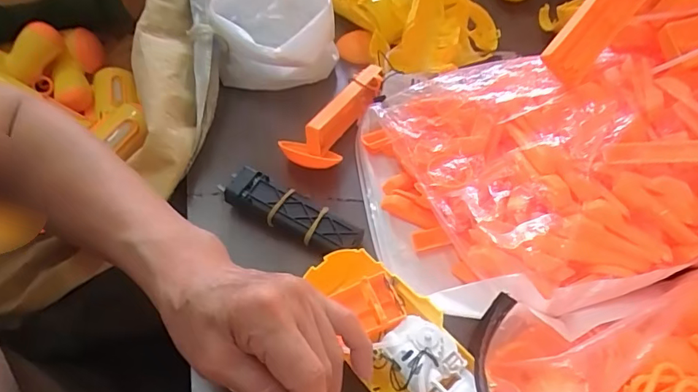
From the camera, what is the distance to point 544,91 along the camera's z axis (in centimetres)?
37.5

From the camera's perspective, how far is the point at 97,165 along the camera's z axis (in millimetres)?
315

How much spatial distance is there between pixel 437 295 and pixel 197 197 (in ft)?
0.687

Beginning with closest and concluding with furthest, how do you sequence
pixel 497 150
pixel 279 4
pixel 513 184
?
pixel 513 184 → pixel 497 150 → pixel 279 4

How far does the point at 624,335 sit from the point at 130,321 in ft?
1.389

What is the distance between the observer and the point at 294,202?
381 mm

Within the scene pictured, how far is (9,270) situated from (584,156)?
1.348 ft

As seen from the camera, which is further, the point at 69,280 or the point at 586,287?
the point at 69,280

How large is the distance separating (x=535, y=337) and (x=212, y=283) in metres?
0.199

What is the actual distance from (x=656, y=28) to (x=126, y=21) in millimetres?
626

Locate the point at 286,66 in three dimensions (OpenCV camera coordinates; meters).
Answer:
(-0.057, -0.118, 0.447)

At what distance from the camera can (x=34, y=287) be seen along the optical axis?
0.357 metres

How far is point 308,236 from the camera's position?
369 millimetres

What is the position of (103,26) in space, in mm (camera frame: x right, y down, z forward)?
(-350, -242, 690)

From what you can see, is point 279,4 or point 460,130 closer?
point 460,130

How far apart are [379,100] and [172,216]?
0.702 ft

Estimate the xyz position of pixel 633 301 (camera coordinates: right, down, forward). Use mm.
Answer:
(186, 69, 326)

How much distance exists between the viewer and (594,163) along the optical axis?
31.9cm

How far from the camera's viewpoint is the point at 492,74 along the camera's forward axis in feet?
1.322

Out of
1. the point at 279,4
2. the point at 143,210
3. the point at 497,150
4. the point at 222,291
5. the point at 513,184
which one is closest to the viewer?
the point at 222,291

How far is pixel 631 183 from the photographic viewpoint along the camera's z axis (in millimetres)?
318

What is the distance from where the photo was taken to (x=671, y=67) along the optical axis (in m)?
0.346

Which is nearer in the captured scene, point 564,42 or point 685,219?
point 685,219
